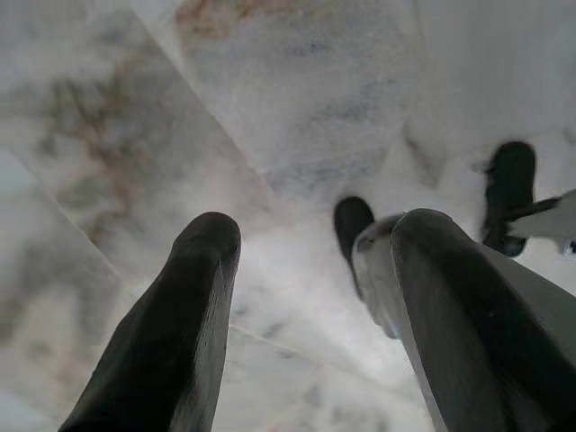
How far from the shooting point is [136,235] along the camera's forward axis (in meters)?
0.62

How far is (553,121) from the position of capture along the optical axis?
0.61 m

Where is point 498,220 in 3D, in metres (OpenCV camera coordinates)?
(0.352, 0.003, 0.603)

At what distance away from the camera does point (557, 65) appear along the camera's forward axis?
598mm

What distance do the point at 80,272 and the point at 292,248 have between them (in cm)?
37.0

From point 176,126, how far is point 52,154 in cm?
21.2

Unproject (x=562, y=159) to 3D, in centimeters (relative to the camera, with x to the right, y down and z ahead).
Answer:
(47.9, -10.2, 62.6)

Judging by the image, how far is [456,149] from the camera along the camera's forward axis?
0.61m

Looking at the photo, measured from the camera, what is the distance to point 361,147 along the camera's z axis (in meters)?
0.61

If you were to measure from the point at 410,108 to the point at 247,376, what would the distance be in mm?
555

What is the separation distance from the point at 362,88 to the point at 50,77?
0.50m

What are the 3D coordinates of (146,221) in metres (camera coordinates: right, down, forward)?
(-0.243, 0.006, 0.617)

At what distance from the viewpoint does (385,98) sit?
59.6cm

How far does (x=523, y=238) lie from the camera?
569mm

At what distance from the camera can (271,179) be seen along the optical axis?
610 mm

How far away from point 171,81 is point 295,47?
208 mm

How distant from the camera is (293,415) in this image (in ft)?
2.24

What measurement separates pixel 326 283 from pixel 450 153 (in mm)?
310
